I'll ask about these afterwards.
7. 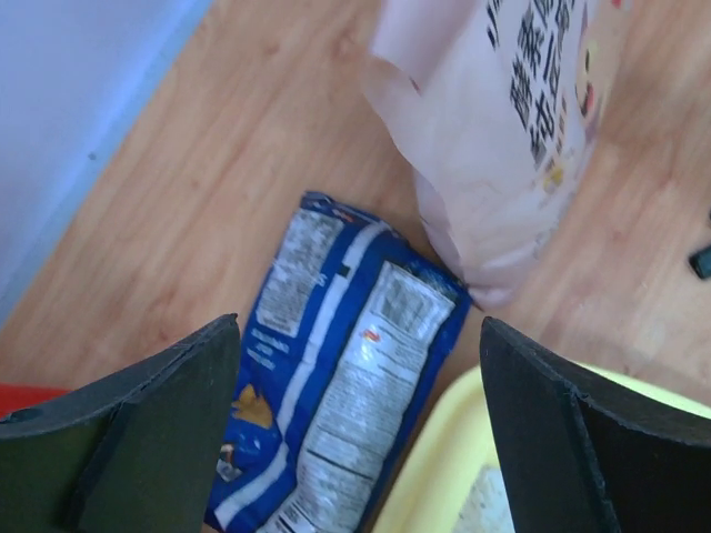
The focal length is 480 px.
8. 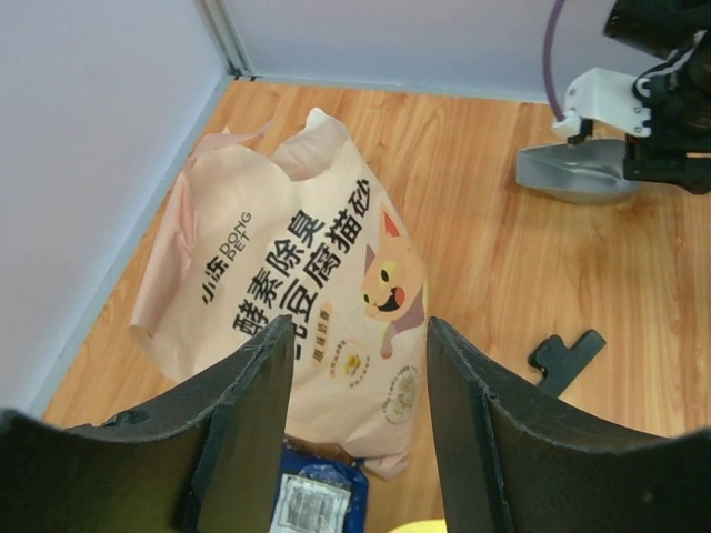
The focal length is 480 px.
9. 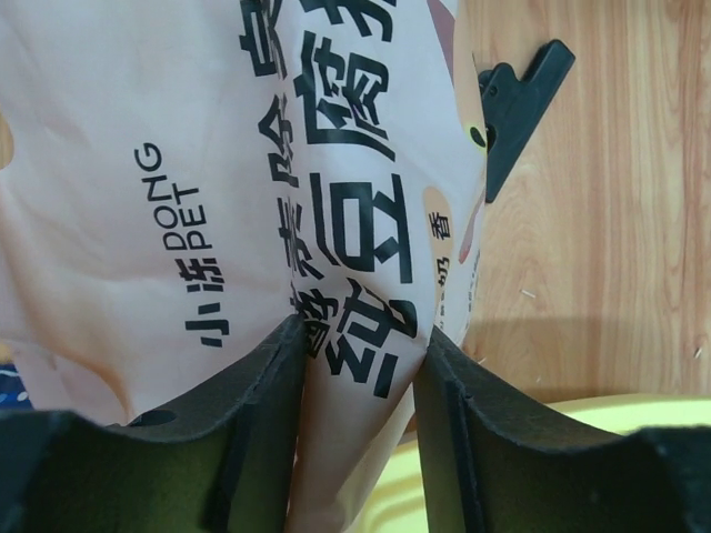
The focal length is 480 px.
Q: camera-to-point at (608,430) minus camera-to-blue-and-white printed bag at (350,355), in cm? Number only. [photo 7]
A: -26.4
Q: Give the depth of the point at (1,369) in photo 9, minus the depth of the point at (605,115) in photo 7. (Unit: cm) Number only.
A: -12.2
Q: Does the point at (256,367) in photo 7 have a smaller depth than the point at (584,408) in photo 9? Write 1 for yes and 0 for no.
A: 0
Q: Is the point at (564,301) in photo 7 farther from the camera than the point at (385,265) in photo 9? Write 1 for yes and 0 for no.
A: 1
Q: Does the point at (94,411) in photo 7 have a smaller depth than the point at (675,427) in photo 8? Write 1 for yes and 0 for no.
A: 1
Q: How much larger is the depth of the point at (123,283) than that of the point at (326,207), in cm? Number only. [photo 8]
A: 24.8
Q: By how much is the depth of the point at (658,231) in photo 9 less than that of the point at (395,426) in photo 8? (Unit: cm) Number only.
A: 12.1
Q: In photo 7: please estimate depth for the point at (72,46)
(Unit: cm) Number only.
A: 42.9
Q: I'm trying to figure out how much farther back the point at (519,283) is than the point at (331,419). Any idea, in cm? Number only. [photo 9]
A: 16.1
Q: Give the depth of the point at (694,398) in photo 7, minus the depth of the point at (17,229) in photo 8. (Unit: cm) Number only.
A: -16.3
